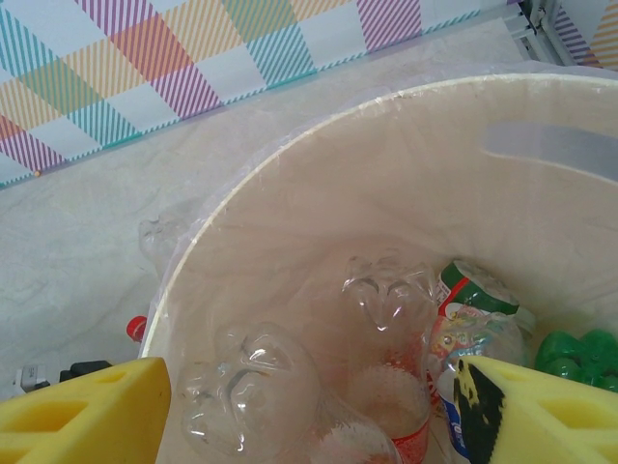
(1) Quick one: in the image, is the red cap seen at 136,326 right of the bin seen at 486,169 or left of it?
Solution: left
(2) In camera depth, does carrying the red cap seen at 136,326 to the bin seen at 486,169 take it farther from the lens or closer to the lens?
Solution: closer
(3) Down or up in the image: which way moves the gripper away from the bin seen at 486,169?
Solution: down
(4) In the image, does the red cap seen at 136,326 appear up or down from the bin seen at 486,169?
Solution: down
